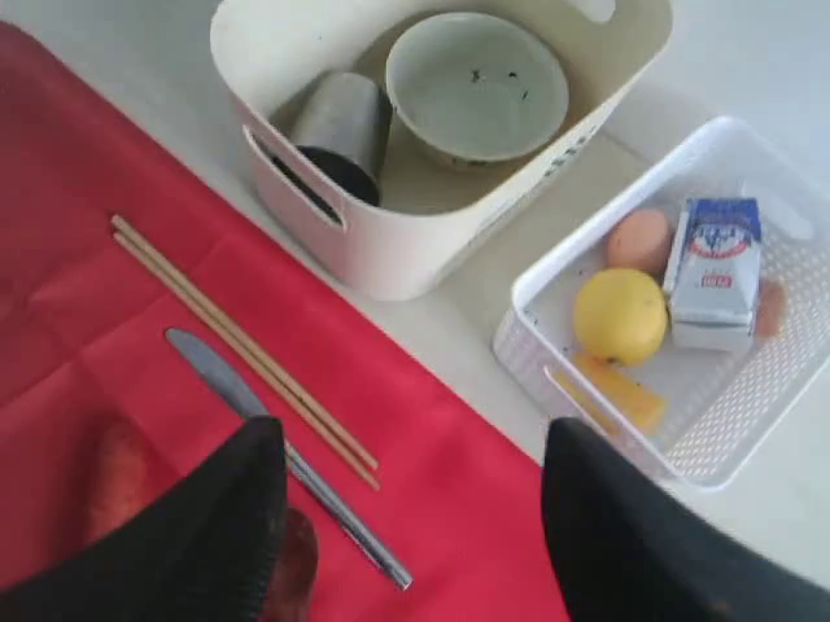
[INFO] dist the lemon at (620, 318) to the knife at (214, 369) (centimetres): 24.9
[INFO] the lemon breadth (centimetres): 5.6
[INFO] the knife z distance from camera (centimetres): 39.4
